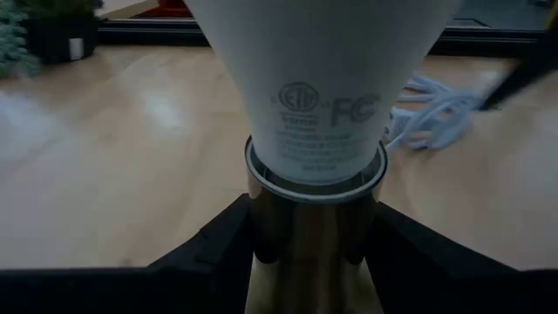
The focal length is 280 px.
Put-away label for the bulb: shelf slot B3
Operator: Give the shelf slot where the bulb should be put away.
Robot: B3
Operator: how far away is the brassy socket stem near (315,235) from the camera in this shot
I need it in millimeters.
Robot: 75
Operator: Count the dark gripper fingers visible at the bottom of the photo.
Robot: Two
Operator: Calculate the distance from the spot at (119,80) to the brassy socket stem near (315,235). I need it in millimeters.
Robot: 314
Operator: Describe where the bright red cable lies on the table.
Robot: The cable on the table is white, not red, and it lies bundled at the right behind the tapered object.
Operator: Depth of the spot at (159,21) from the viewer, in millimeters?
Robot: 426
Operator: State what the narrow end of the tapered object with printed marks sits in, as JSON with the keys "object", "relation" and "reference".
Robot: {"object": "tapered object with printed marks", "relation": "in", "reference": "brassy socket"}
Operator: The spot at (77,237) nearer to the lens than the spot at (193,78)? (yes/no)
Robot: Yes
